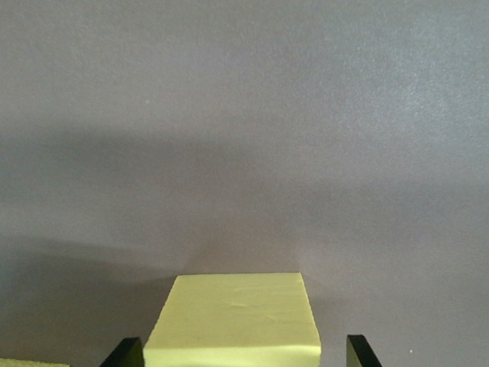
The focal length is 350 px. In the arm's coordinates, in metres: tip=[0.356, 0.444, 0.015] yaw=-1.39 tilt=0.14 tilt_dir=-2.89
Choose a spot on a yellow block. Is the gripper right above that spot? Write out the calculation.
Yellow block: pixel (234, 350)
Where the gripper would land: (245, 342)
Error right in the image ≈ -0.002 m
Error up in the image ≈ 0.025 m, after correcting for the viewing angle (in raw pixels, the point is below the landing spot)
Image right, in the arm's axes = (cos(yaw), sin(yaw)) = (cos(-1.39), sin(-1.39)) = (0.180, -0.984)
Image up, in the arm's axes = (-sin(yaw), cos(yaw)) = (0.984, 0.180)
Move = error right × image right + error up × image up = -0.002 × (0.180, -0.984) + 0.025 × (0.984, 0.180) = (0.024, 0.006) m
New position = tip + move = (0.356, 0.444) + (0.024, 0.006) = (0.380, 0.450) m
Length of the move = √(0.024² + 0.006²) = 0.025 m
Lined up (within 0.02 m)? 0.025 ≥ 0.02, so no
